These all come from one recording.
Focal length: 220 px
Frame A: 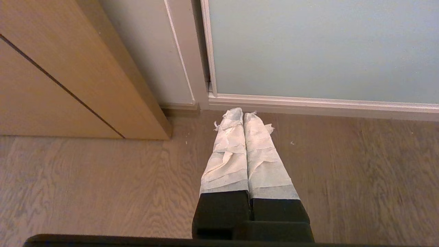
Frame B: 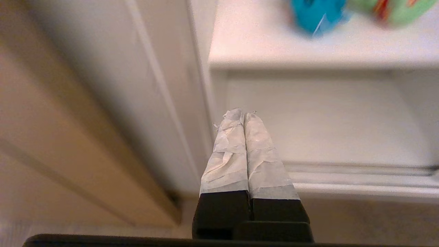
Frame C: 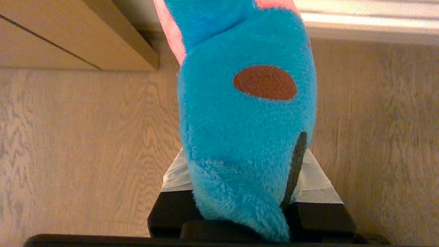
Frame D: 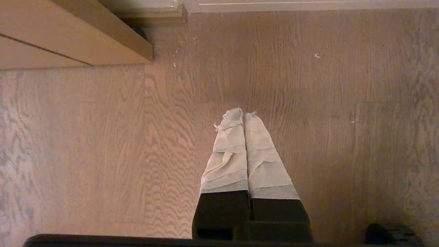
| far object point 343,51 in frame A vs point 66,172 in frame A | Point 66,172 in frame A. |
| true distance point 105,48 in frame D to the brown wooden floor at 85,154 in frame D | 30 centimetres. |
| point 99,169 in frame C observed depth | 60 centimetres. |
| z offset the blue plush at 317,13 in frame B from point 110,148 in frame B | 8 centimetres. |
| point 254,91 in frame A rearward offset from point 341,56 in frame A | 17 centimetres. |
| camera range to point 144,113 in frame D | 56 centimetres. |
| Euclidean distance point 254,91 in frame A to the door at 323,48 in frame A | 24 centimetres. |
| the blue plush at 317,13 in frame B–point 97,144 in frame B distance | 46 centimetres. |
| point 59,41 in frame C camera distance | 41 centimetres. |
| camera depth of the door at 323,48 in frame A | 51 centimetres. |
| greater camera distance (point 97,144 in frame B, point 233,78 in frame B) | Point 233,78 in frame B. |
